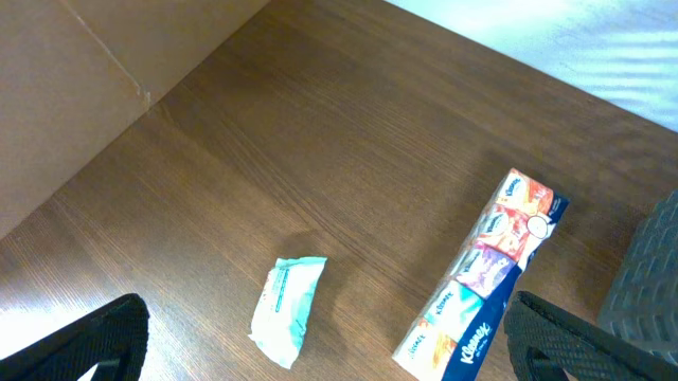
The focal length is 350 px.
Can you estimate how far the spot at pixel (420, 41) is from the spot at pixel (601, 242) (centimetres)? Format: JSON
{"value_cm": 41.0}
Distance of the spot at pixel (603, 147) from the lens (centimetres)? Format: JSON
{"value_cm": 48.7}
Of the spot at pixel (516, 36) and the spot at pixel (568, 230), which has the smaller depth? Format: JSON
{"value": "spot at pixel (568, 230)"}
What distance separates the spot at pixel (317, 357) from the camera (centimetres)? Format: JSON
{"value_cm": 40.5}
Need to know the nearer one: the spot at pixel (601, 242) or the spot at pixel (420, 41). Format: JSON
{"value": "spot at pixel (601, 242)"}
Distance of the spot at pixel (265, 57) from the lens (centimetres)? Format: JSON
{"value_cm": 60.4}
